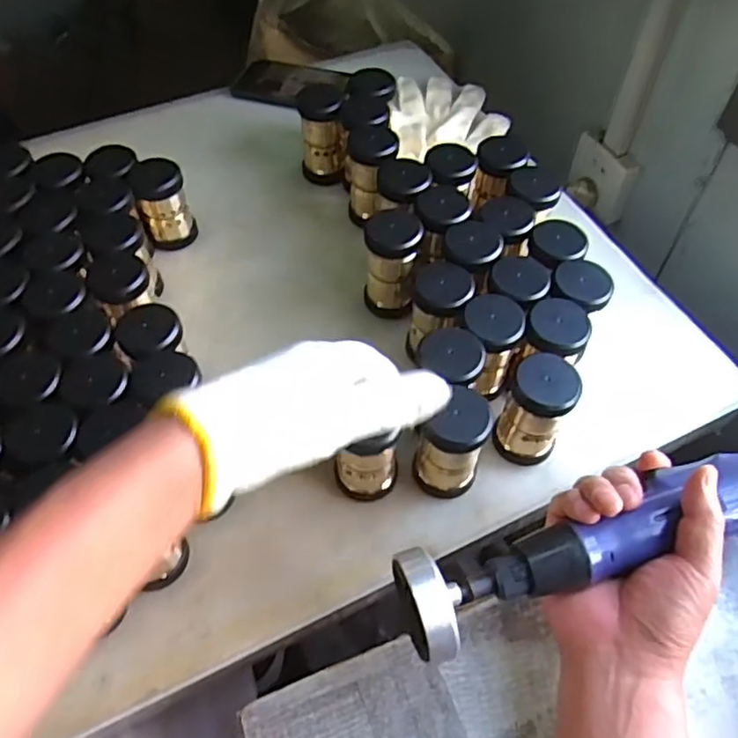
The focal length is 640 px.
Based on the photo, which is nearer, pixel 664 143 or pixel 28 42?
pixel 664 143

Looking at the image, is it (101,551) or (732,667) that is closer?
(101,551)

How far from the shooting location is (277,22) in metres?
0.95

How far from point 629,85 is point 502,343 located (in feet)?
1.40

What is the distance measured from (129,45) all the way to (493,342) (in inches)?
90.23

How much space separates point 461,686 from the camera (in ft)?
1.30

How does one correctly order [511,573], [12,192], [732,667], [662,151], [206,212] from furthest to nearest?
[662,151] → [206,212] → [12,192] → [732,667] → [511,573]

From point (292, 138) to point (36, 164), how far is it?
254 millimetres

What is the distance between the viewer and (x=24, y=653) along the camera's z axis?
26.1cm

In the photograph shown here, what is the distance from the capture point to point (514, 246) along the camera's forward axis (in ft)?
1.76

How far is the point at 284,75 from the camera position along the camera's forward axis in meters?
0.76

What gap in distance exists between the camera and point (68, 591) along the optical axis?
271 mm

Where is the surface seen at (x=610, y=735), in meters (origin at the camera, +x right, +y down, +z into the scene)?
(0.125, 0.189, 0.332)

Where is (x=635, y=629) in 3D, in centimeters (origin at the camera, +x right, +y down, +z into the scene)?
(14.6, 14.3, 35.4)

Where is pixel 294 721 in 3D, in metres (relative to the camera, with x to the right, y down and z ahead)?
(-0.045, 0.212, 0.387)

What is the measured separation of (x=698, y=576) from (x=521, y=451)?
0.16 m

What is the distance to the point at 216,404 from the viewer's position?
328 mm

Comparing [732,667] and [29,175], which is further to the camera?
[29,175]

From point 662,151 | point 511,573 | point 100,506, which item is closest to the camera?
point 100,506

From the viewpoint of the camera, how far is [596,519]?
1.228ft

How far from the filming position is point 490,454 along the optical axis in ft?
1.60

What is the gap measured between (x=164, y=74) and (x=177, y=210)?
201.7 cm

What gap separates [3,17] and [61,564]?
2.42 metres
